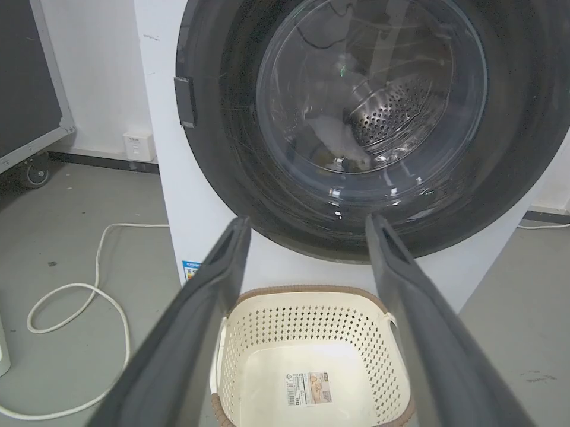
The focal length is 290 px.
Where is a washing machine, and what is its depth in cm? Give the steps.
Location: (347, 108)
Edge pixels: (157, 155), (557, 155)
Apparent size = 557 - 157 = 400 px
Physical size ≈ 56.0 cm
Distance = focal length · physical size / apparent size = 290 · 56.0 / 400 = 40.6 cm
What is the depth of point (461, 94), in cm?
39.5
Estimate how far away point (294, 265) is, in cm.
57.2
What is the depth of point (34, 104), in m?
0.848
